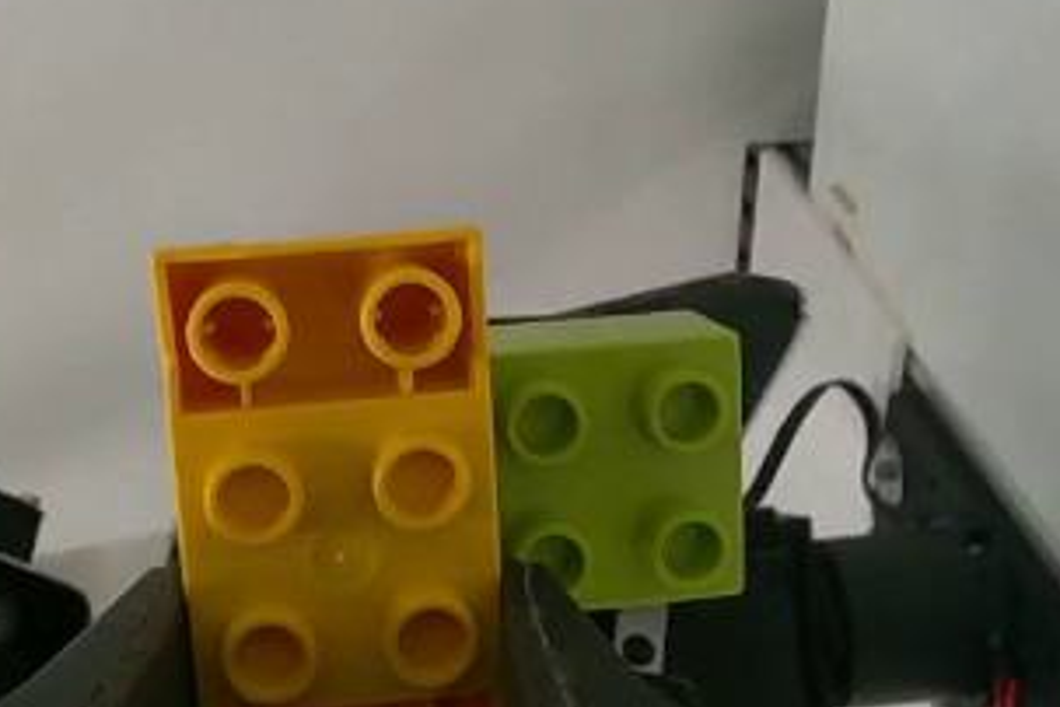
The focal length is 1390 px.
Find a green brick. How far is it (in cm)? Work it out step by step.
Location: (613, 407)
Endpoints: (613, 319), (627, 605)
Apparent size = sqrt((627 - 613)^2 + (605 - 319)^2) = 286 px
Real size: about 3.1 cm
Depth = focal length * real size / apparent size = 1390 * 3.1 / 286 = 15.1 cm
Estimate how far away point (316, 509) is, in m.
0.131
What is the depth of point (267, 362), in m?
0.127
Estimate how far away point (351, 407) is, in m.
0.129
